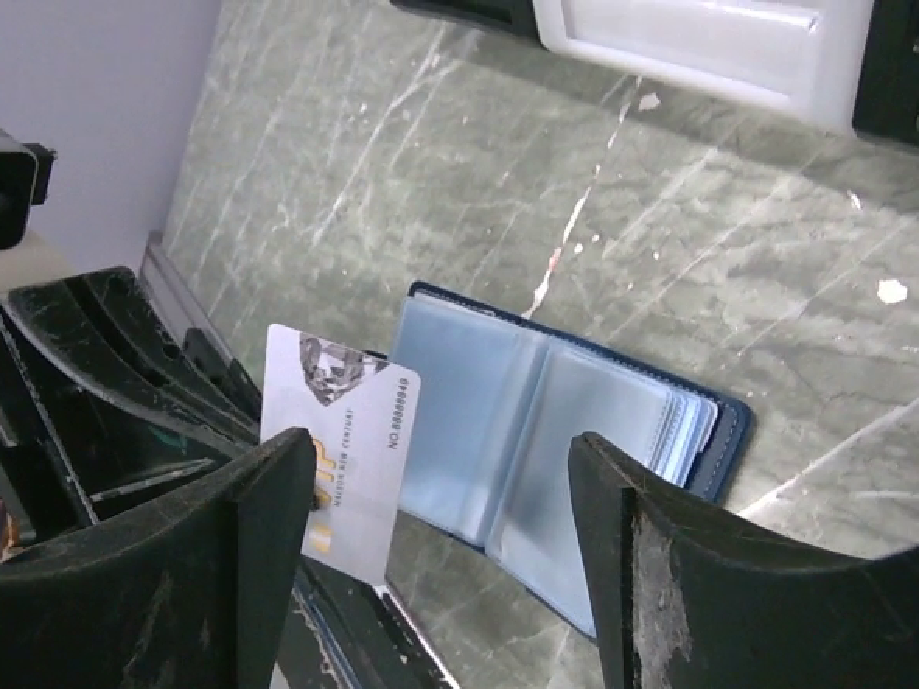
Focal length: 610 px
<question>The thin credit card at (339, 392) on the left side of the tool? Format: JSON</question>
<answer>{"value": true}</answer>
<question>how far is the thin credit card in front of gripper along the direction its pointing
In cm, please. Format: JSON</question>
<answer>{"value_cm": 3.4}</answer>
